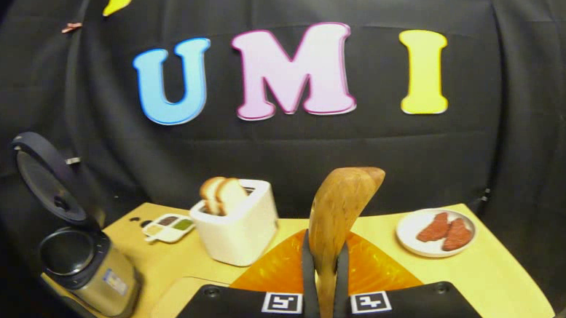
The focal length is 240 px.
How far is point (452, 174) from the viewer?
68.7cm

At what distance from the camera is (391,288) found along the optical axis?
0.248 feet

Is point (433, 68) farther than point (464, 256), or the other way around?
point (433, 68)

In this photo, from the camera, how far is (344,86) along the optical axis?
652 mm

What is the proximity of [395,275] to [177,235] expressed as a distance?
2.206ft

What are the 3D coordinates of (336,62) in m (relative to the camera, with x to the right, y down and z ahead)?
(0.154, -0.328, 0.632)

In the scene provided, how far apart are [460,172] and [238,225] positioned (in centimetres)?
77.2

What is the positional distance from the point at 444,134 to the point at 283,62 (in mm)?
600

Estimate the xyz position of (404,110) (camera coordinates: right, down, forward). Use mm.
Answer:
(378, -164, 646)

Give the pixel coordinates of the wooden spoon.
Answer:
[339,200]

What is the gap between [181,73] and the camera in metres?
0.703

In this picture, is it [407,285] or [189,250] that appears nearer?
[407,285]

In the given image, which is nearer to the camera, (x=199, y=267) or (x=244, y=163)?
(x=199, y=267)

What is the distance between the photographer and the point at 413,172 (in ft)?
2.313

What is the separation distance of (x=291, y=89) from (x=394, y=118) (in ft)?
1.109

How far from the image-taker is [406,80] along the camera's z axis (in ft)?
2.013

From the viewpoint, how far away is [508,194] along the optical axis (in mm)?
583

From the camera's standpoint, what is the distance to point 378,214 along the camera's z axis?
770 mm
